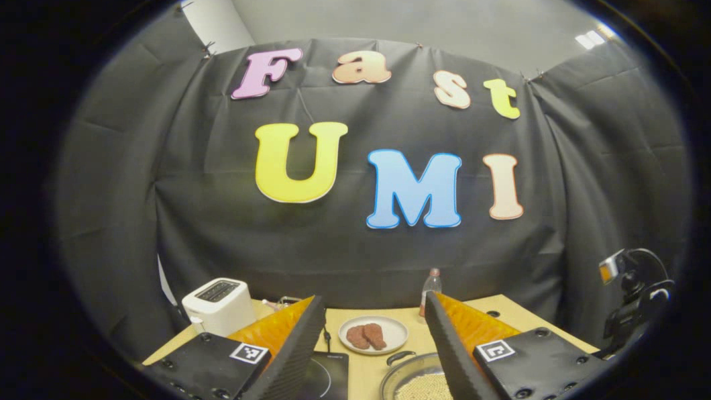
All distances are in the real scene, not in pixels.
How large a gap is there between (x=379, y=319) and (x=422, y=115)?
2.752ft

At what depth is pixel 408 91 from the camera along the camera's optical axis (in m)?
0.725

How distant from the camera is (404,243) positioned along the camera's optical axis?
71.0cm

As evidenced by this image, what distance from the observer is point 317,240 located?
0.720 m

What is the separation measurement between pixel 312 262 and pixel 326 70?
86.7 cm

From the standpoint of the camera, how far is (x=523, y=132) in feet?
2.323

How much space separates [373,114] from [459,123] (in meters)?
0.340

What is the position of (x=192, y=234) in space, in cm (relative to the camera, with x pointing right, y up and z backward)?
(-71.1, -16.6, -72.3)

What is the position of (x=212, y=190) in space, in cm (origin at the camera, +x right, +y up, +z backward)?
(-57.9, 4.2, -72.6)

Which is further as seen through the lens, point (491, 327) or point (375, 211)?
point (375, 211)

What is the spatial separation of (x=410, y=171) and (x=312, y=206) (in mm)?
359

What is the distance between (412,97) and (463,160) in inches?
13.32

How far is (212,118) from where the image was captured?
2.406 ft

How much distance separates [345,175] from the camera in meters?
0.717

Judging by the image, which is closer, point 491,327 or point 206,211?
point 491,327

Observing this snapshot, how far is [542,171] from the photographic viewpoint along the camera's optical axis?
0.685m

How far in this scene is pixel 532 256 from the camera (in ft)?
2.207

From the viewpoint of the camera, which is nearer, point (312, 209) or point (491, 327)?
point (491, 327)

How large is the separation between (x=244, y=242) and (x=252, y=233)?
59mm

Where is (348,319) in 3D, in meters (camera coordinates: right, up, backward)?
(-0.032, -0.469, -0.641)

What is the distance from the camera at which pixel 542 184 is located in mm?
681
